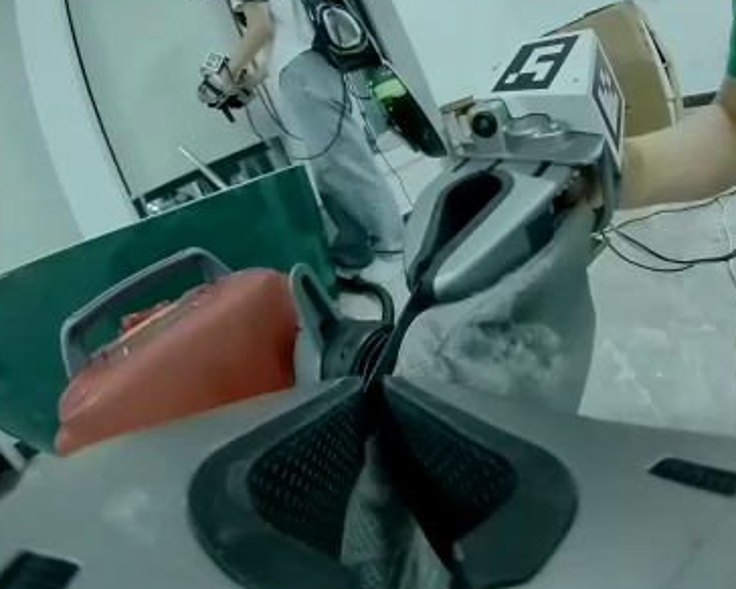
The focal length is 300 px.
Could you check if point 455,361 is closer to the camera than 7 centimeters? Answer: No.
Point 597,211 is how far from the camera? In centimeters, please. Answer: About 16.1 centimeters.
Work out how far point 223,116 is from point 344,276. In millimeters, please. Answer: About 982 millimeters.
